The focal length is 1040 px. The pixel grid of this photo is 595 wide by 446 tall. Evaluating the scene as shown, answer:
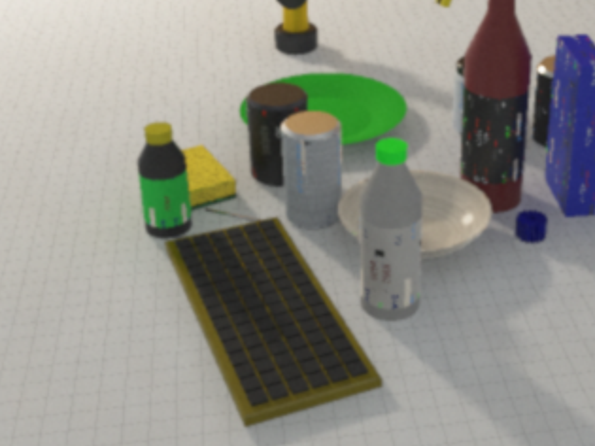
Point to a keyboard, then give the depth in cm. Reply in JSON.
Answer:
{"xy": [269, 322], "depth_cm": 103.2}

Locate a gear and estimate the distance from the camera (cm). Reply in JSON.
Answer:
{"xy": [531, 225], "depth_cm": 114.6}

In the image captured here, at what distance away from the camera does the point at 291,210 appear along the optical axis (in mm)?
1195

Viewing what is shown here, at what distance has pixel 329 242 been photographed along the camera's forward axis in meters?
1.18

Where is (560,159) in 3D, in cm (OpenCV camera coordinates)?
(30.8, -7.3, 120.0)

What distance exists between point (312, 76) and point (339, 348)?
615 millimetres

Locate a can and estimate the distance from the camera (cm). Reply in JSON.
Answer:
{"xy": [267, 127], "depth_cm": 123.9}

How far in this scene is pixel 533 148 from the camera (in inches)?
52.89

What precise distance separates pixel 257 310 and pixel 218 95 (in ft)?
1.78

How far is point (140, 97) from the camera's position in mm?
1514

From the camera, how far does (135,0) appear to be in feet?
6.08

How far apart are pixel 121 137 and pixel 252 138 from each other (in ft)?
0.76

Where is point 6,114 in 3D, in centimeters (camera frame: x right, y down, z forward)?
(-39.9, -15.1, 148.1)

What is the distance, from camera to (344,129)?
1399mm

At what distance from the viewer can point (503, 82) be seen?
1.12 meters

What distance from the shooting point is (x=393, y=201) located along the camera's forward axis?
0.98m
